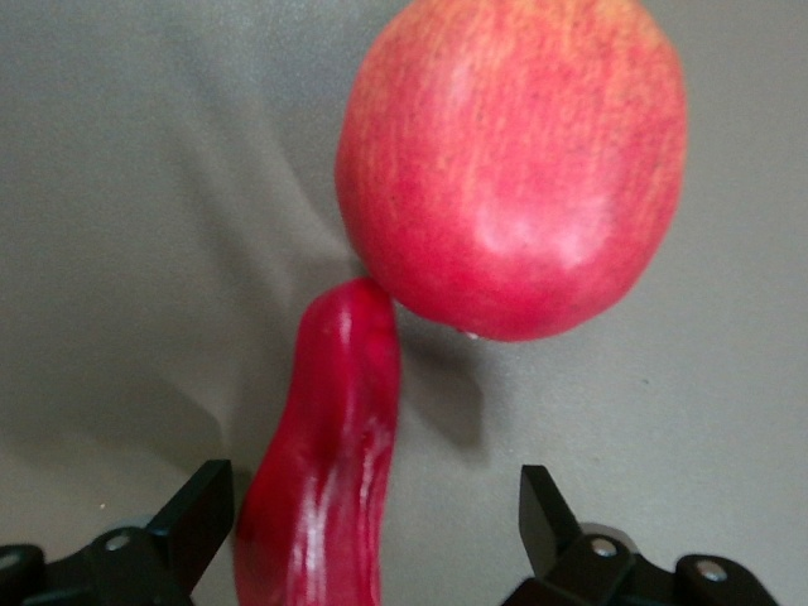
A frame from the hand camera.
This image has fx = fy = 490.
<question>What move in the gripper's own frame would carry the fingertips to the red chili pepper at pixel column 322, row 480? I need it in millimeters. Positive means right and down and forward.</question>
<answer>-12, -20, -34</answer>
